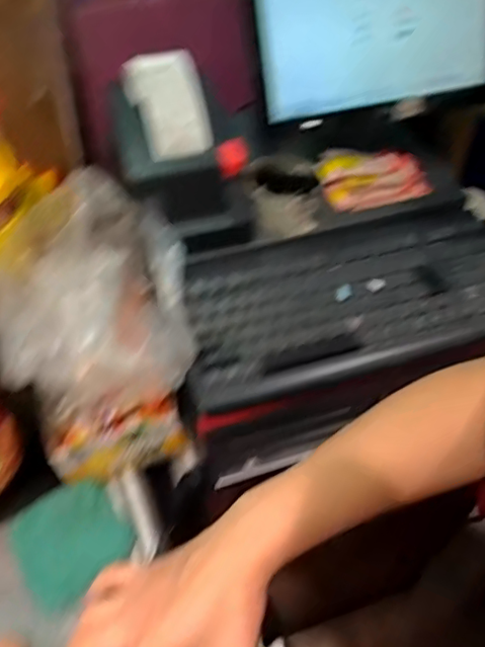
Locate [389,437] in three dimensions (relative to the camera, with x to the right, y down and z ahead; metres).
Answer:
(0.100, 0.078, 0.415)

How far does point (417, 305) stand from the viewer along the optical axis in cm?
63.2

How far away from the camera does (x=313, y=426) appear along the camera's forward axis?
0.661m

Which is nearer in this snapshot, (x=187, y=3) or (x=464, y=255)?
(x=464, y=255)

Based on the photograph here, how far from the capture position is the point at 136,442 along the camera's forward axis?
608 millimetres

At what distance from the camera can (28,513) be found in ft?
1.917

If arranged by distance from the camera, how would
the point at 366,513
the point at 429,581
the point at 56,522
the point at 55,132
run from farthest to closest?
1. the point at 429,581
2. the point at 55,132
3. the point at 56,522
4. the point at 366,513

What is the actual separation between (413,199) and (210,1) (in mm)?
353

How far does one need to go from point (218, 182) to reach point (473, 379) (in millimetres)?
332

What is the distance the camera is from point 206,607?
0.385 meters

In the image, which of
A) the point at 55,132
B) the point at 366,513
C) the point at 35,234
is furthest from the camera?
the point at 55,132

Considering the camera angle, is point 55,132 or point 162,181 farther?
point 55,132

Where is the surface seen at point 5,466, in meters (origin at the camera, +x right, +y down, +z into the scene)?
(-0.227, 0.137, 0.585)

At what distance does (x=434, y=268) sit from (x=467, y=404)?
277 millimetres

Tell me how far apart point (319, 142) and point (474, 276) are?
0.243m

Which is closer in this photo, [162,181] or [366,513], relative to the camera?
[366,513]

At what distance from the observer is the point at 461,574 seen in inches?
49.76

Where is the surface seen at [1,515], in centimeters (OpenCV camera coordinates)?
(-24.1, 19.3, 61.3)

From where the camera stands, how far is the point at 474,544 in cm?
124.2

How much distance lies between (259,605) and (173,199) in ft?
1.287

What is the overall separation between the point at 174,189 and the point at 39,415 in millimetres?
263

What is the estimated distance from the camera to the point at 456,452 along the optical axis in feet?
1.349

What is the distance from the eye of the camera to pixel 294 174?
2.160 ft
